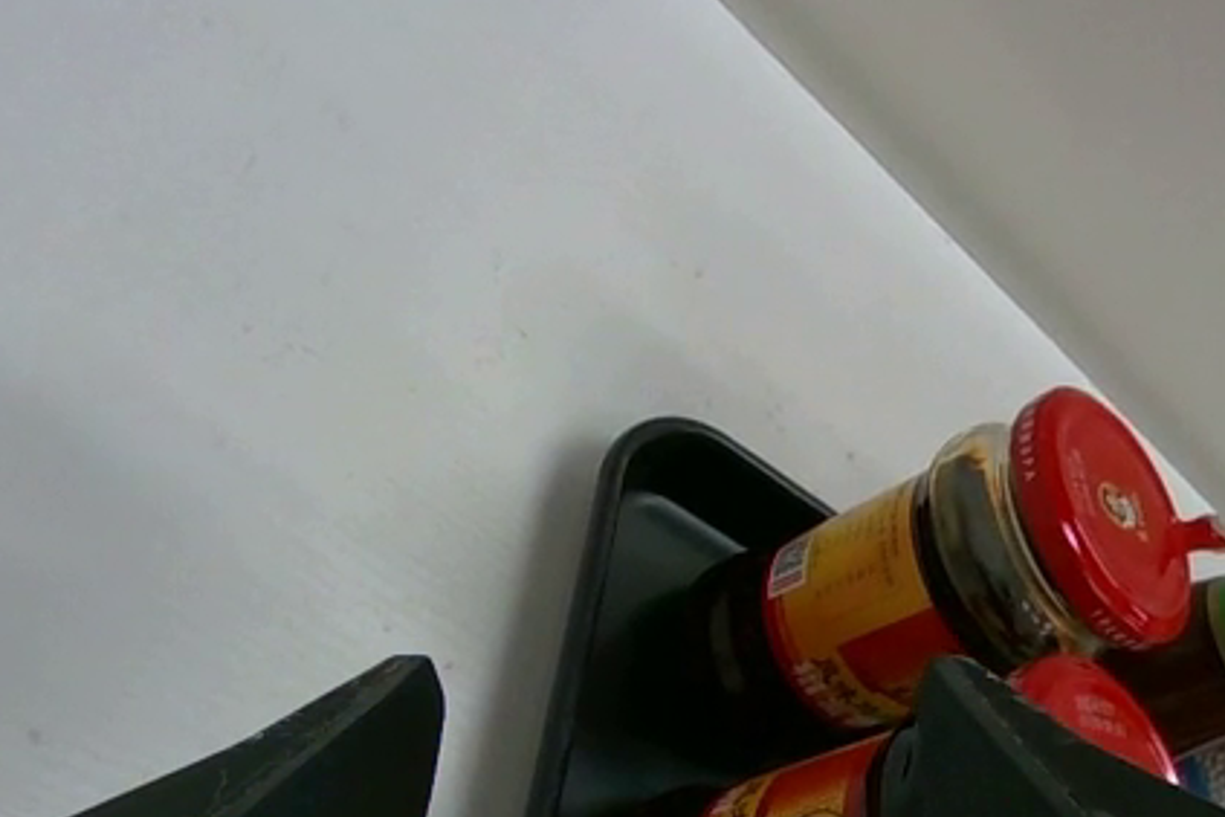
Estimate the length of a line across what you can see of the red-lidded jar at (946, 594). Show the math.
Physical size ≈ 13.6 cm
Edges: (710, 709), (1167, 488)
Size in the image = √((1167 − 710)² + (709 − 488)²) = 508 px
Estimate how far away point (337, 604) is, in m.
0.272
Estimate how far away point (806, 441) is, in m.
0.431
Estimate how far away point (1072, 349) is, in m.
0.677
